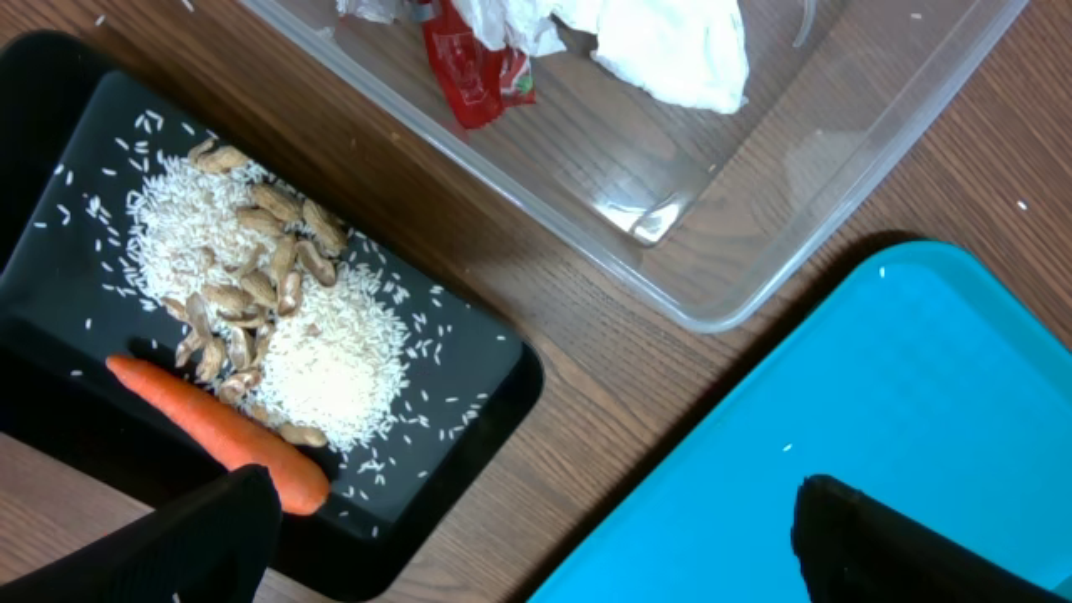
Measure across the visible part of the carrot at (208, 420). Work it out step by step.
Real size ≈ 13.4 cm
Opposite edges: (116, 355), (322, 502)
Size in pixels = √((322 - 116)² + (502 - 355)²) = 253 px
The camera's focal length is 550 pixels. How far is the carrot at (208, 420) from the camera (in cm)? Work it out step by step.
Depth = focal length · real size / size in pixels = 550 · 13.4 / 253 = 29.1 cm
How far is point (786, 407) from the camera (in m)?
0.321
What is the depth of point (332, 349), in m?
0.295
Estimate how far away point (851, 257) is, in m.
0.301
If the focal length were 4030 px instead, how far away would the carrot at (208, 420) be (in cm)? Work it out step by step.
Depth = focal length · real size / size in pixels = 4030 · 13.4 / 253 = 213.4 cm
